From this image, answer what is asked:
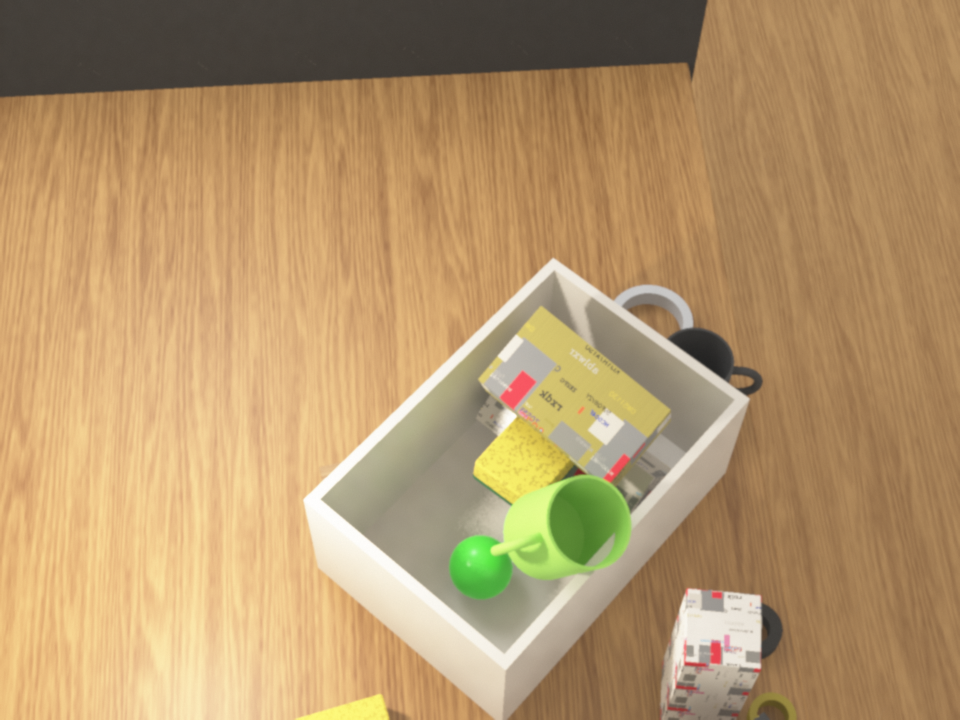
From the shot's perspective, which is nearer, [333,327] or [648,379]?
[648,379]

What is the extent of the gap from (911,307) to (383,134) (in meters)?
1.309

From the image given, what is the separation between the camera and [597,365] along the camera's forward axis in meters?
1.535

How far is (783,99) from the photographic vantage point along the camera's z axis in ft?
10.161

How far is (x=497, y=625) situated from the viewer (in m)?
1.610

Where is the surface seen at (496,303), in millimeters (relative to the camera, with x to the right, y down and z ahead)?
(20, -67, 1815)

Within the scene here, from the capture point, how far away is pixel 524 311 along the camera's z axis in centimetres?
164.0

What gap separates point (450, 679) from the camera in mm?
1577

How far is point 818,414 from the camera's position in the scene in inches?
107.63

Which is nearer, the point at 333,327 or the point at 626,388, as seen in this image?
the point at 626,388

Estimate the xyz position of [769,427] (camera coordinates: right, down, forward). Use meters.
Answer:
(0.513, 0.120, 2.720)

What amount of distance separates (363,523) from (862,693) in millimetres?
1175

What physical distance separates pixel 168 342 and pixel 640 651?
648 mm

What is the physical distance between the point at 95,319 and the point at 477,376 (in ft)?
1.568

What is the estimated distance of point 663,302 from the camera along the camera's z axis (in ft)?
5.919

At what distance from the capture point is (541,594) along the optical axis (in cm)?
162.8

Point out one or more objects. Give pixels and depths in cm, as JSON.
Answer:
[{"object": "mug", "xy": [571, 525], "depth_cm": 154.0}, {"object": "ball", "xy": [479, 568], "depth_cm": 157.4}]

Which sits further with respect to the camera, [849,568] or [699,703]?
[849,568]
